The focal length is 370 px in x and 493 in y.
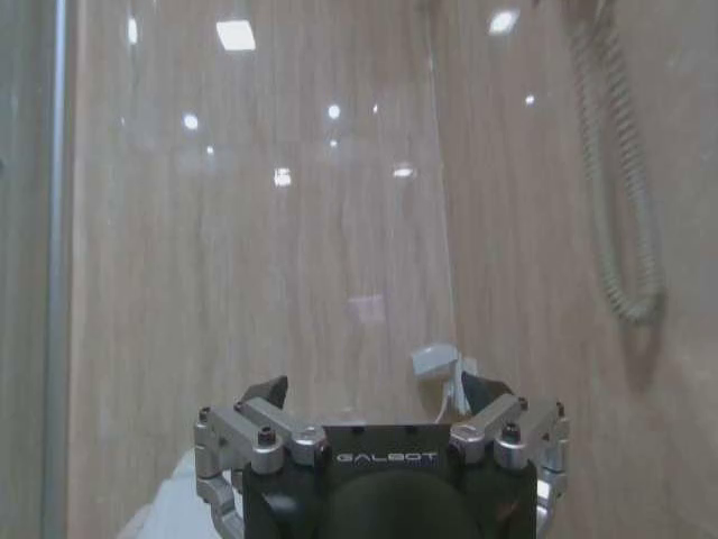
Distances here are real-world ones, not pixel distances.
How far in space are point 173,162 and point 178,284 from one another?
0.881ft

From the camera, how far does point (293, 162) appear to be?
1030 millimetres

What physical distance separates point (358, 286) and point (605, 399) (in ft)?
2.14

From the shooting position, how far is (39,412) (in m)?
0.86

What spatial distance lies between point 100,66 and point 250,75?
43.3 centimetres

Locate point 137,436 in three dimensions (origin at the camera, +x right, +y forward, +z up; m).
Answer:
(-0.554, 0.870, -0.291)

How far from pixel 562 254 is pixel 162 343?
911 mm

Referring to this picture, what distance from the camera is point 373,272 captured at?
3.277ft

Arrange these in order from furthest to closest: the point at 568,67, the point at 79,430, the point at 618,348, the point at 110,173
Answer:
the point at 110,173
the point at 79,430
the point at 568,67
the point at 618,348

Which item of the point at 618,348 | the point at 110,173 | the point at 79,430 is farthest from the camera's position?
the point at 110,173

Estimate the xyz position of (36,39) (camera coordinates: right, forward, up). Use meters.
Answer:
(-0.914, 0.989, 0.497)

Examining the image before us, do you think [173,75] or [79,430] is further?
[173,75]

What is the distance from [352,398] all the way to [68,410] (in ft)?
2.30

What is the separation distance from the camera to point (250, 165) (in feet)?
3.34

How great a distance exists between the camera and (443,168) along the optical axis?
103.0 cm

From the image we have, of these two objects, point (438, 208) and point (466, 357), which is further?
point (438, 208)

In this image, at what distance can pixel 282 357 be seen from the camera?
93.8cm

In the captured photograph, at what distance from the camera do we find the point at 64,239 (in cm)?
94.9

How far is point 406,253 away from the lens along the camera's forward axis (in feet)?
3.32

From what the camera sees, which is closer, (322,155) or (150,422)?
(150,422)

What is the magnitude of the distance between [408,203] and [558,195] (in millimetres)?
561

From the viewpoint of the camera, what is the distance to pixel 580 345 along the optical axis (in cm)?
45.6

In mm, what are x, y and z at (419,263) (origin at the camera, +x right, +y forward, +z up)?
(155, 1008, 30)
